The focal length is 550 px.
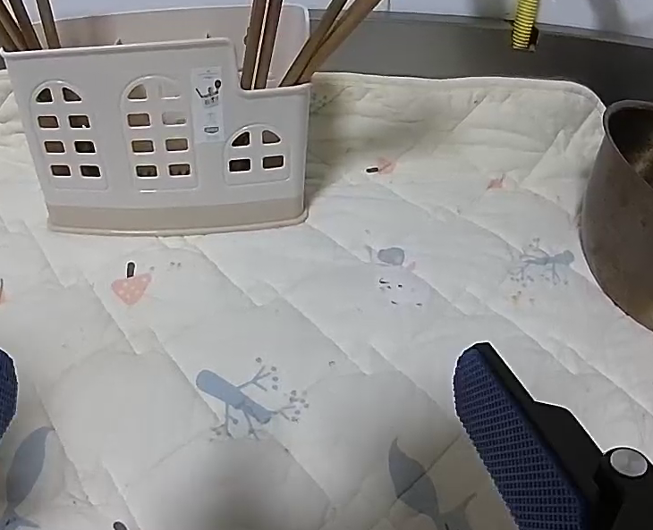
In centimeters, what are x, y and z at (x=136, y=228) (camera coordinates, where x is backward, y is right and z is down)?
(-36.9, -13.3, -2.4)

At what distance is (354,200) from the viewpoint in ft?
1.374

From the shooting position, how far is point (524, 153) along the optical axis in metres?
0.462

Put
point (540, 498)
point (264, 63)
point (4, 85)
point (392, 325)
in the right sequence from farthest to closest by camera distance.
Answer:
point (4, 85), point (392, 325), point (264, 63), point (540, 498)

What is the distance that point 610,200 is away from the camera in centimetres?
32.6

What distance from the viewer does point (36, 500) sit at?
0.725ft

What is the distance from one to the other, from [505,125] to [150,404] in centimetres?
36.7

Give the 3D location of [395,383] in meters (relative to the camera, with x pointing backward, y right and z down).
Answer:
(-0.295, 0.039, 0.065)

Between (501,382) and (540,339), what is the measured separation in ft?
0.799

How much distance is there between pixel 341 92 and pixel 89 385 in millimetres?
303

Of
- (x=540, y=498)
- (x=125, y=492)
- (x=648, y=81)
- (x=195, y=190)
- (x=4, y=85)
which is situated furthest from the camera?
(x=648, y=81)

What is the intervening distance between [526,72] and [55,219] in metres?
0.415

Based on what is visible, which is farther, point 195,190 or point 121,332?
point 195,190

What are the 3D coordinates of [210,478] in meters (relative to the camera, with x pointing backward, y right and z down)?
(-0.246, -0.052, 0.104)

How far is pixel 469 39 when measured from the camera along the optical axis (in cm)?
43.1

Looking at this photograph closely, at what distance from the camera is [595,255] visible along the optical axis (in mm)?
357

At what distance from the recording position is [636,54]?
0.443 meters

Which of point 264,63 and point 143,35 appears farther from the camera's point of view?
point 143,35

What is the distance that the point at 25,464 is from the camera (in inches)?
9.20

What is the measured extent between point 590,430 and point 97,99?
346mm

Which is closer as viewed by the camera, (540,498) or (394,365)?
(540,498)

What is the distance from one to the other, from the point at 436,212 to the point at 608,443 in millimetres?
216

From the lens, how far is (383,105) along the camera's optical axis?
0.449 metres
